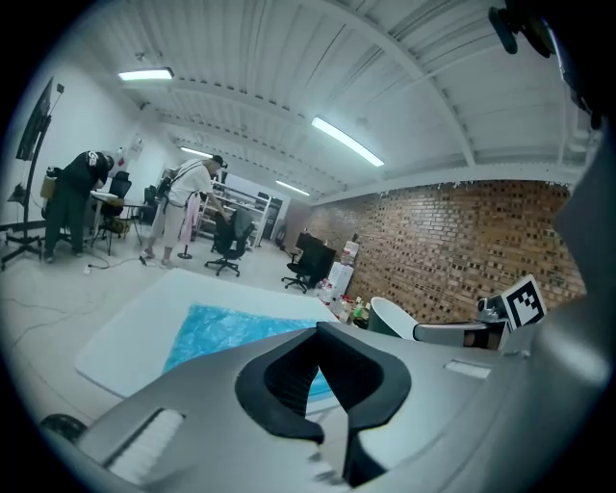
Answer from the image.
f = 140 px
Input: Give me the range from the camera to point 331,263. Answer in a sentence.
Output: The distance from the camera to point 331,263 is 3.25 m.
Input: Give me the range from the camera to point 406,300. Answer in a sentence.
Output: The distance from the camera to point 406,300 is 1.59 m.
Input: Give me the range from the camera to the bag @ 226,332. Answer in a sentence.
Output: The distance from the camera to the bag @ 226,332 is 0.35 m.
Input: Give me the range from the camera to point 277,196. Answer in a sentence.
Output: The distance from the camera to point 277,196 is 5.27 m.
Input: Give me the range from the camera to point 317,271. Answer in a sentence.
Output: The distance from the camera to point 317,271 is 3.00 m.
